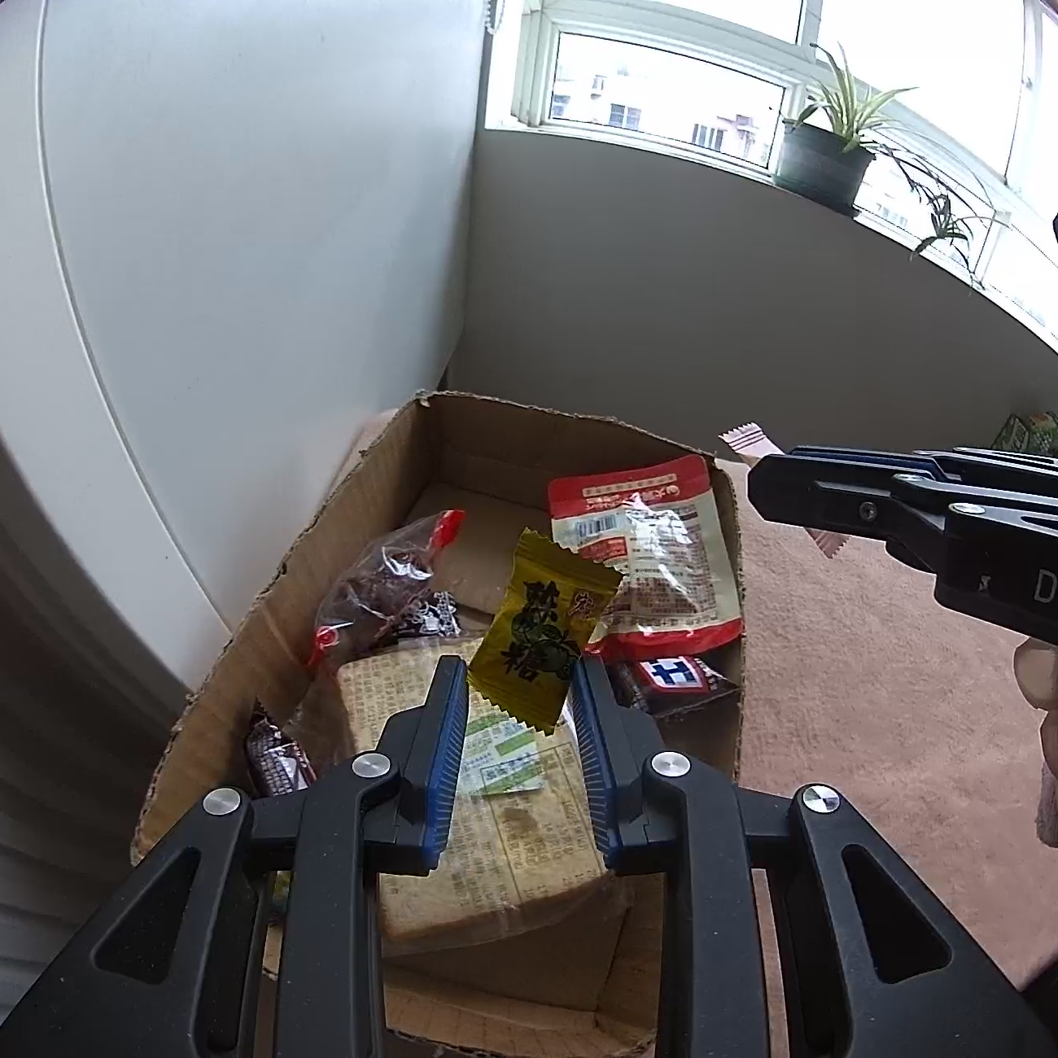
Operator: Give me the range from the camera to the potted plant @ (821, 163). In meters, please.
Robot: Its depth is about 0.442 meters.
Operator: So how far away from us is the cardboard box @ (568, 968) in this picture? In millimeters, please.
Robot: Estimated at 131 millimeters.
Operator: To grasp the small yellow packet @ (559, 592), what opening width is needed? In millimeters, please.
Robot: 20 millimeters or so.
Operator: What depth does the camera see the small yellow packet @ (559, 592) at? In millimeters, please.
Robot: The small yellow packet @ (559, 592) sits about 108 millimeters away.
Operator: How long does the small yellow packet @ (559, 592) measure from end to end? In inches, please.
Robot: I'd put the small yellow packet @ (559, 592) at 1.6 inches.
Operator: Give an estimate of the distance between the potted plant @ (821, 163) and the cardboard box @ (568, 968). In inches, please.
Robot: Somewhere around 32.9 inches.
